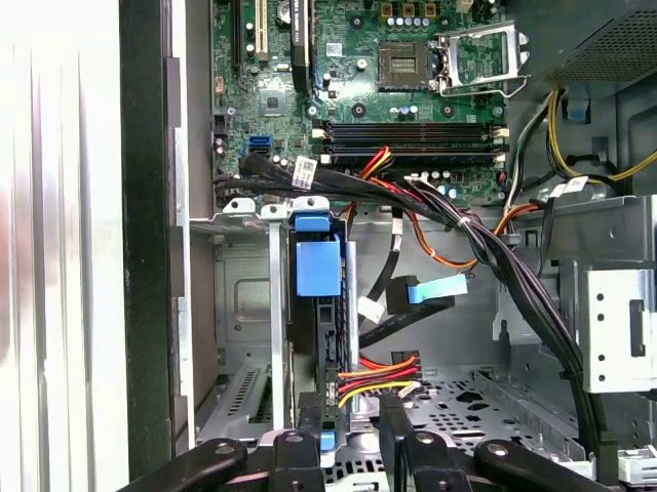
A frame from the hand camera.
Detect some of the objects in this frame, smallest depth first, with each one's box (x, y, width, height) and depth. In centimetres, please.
1. blue plastic latch: [408, 275, 59, 29]; 16.4 cm
2. blue plastic latch: [295, 213, 36, 19]; 19.0 cm
3. blue plastic latch: [320, 430, 16, 22]; 19.3 cm
4. blue plastic latch: [297, 241, 44, 55]; 19.5 cm
5. metal drive bracket: [292, 196, 38, 16]; 19.5 cm
6. metal drive bracket: [268, 205, 20, 225]; 19.7 cm
7. metal drive bracket: [580, 270, 77, 124]; 19.9 cm
8. black cable bundle: [242, 154, 365, 302]; 23.9 cm
9. metal drive bracket: [429, 22, 101, 76]; 32.0 cm
10. black RAM slot: [326, 152, 174, 22]; 32.2 cm
11. black RAM slot: [322, 122, 182, 11]; 32.3 cm
12. black RAM slot: [325, 146, 179, 12]; 33.0 cm
13. black RAM slot: [331, 133, 160, 14]; 33.2 cm
14. green motherboard: [212, 0, 294, 205]; 33.7 cm

